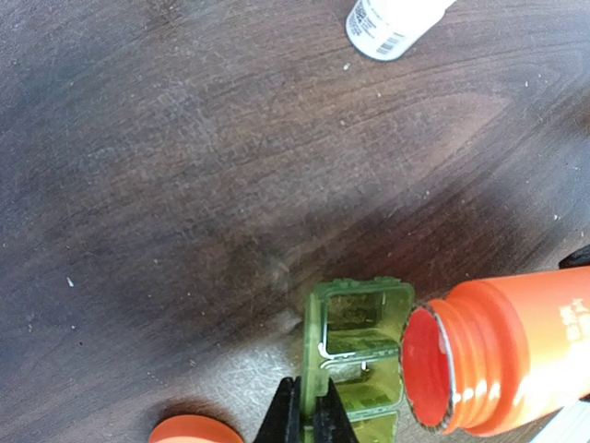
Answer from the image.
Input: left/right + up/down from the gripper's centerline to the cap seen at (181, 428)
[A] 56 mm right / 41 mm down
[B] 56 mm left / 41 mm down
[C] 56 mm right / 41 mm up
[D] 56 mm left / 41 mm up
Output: [B] 56 mm left / 41 mm down
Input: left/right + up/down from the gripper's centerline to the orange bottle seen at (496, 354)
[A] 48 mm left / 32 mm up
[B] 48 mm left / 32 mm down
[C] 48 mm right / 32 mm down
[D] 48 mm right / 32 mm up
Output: [D] 48 mm right / 32 mm up
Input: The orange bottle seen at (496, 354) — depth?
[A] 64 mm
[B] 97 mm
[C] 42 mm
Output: [A] 64 mm
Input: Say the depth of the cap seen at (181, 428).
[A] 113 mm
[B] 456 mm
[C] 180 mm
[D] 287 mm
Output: [A] 113 mm
